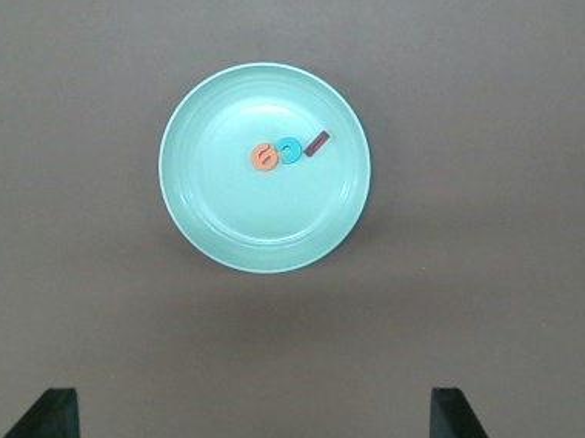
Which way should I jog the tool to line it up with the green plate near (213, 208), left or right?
Left
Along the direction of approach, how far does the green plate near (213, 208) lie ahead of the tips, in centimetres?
Approximately 41.4 centimetres
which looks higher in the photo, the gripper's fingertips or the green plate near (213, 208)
The green plate near (213, 208)
